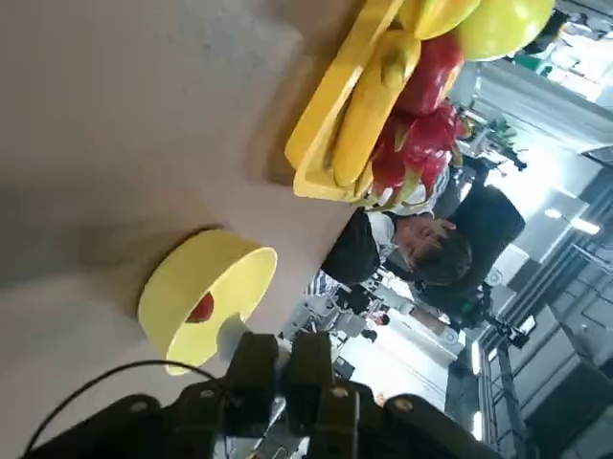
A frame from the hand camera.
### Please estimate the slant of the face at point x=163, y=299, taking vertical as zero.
About 12 degrees

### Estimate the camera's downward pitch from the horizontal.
About 17 degrees

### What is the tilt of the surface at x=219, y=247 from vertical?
About 12 degrees

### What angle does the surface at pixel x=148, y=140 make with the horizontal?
About 0 degrees

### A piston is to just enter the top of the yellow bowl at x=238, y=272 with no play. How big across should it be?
About 11.0 centimetres

